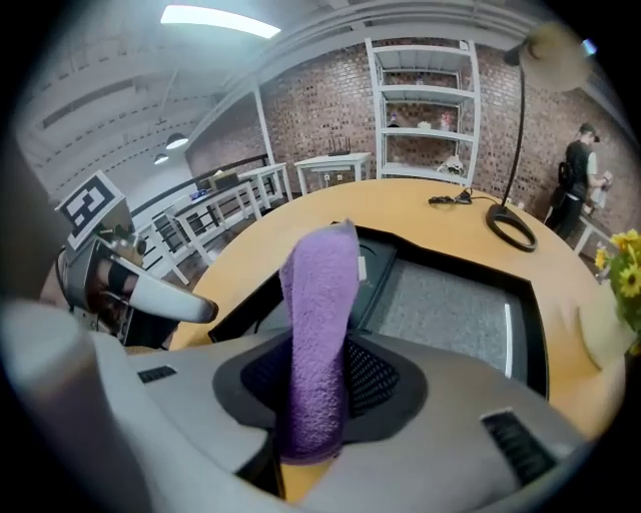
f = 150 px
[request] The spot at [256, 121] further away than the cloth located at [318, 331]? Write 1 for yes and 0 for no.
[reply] 1
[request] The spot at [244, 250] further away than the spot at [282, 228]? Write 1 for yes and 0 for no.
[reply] 0
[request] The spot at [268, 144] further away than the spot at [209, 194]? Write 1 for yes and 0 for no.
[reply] 1
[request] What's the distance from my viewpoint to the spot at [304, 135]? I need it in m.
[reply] ~2.18 m.
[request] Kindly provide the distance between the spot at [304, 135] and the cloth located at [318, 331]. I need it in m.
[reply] ~2.95 m.
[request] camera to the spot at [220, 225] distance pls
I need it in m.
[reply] ~2.26 m.
